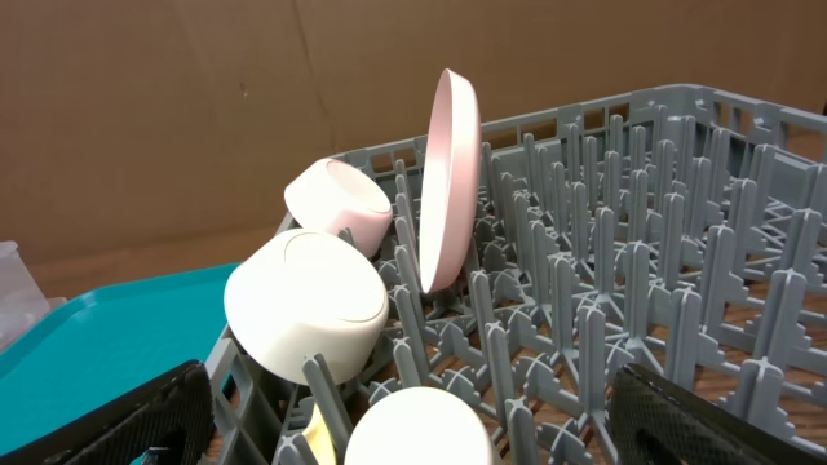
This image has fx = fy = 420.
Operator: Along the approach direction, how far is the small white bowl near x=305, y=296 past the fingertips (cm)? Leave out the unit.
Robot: 15
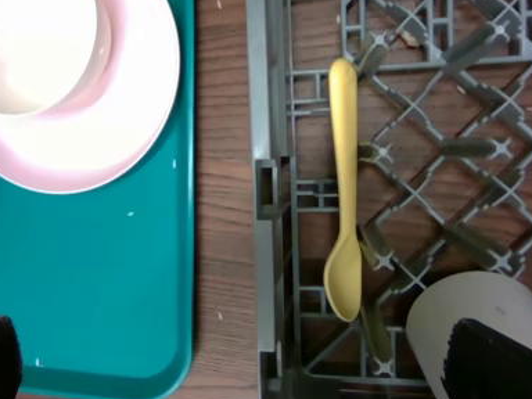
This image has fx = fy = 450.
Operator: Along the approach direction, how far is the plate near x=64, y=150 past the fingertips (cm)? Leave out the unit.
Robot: 25
